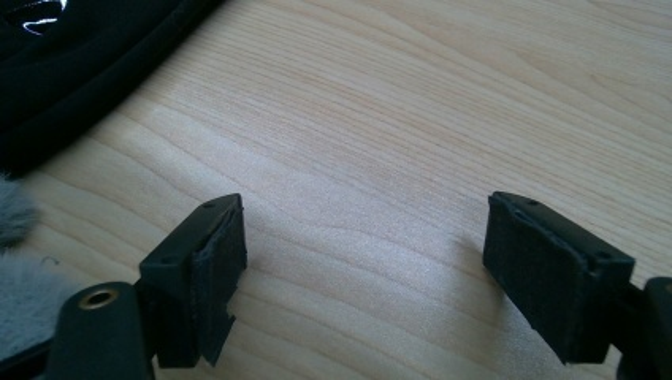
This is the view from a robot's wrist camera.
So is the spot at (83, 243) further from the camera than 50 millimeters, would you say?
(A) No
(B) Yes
(B) Yes
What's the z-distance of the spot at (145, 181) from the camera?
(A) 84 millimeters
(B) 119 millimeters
(B) 119 millimeters
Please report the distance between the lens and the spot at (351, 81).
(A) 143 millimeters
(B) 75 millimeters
(A) 143 millimeters
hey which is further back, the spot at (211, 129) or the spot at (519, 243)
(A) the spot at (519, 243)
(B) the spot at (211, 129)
(B) the spot at (211, 129)
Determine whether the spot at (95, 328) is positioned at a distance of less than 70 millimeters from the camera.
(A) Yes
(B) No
(A) Yes
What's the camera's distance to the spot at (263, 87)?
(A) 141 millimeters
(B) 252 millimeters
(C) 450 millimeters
(A) 141 millimeters
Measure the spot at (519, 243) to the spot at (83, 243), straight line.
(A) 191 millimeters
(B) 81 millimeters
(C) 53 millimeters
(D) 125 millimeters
(D) 125 millimeters
